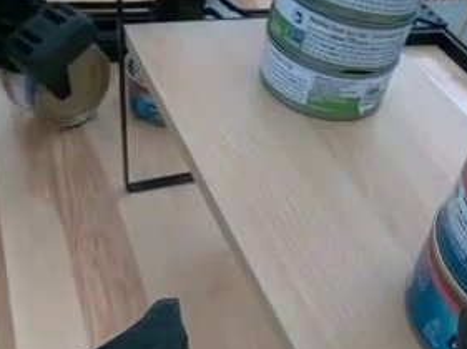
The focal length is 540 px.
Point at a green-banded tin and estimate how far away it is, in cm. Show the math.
Location: (333, 42)
Edge pixels: (270, 17), (399, 54)
Span in pixels = sqrt((399 - 270)^2 + (54 - 17)^2) = 134 px
Actual span ≈ 7.7 cm
Depth = focal length * actual span / span in pixels = 540 * 7.7 / 134 = 31.0 cm
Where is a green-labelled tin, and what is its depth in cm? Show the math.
Location: (329, 95)
Edge pixels: (261, 70), (381, 99)
Span in pixels = sqrt((381 - 261)^2 + (99 - 70)^2) = 123 px
Actual span ≈ 7.6 cm
Depth = focal length * actual span / span in pixels = 540 * 7.6 / 123 = 33.4 cm
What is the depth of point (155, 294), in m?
0.395
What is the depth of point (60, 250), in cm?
40.7
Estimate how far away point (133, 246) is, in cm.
42.1
